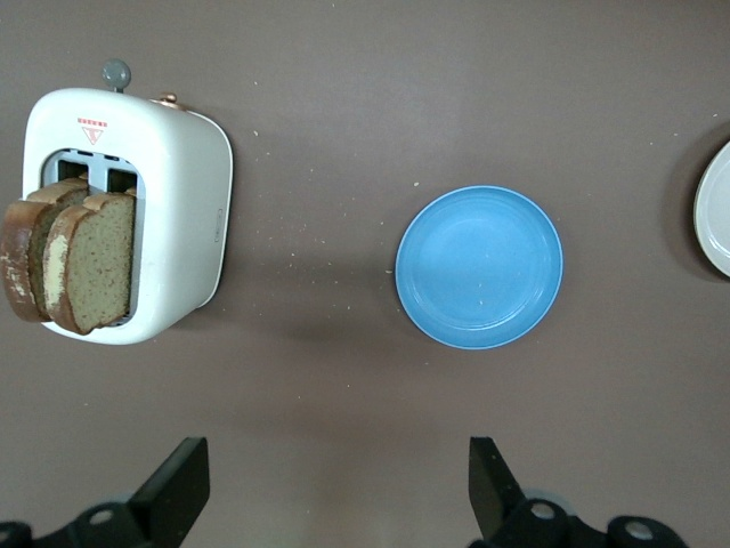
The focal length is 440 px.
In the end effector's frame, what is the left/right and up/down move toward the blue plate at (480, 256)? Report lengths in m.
0.146 m right, 0.057 m up
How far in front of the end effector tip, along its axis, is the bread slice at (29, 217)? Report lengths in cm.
approximately 16.0 cm
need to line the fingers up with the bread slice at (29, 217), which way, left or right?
left
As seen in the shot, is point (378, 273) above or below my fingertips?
above
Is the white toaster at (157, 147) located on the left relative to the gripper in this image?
yep
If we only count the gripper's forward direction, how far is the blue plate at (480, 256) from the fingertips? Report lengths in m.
approximately 0.380 m
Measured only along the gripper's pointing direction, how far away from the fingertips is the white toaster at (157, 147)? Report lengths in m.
approximately 0.214 m
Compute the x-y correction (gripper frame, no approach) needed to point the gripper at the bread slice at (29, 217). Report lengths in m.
0.235 m left, 0.093 m up
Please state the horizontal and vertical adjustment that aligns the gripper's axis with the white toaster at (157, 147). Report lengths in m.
0.165 m left, 0.153 m up
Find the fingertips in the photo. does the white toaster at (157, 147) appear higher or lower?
higher
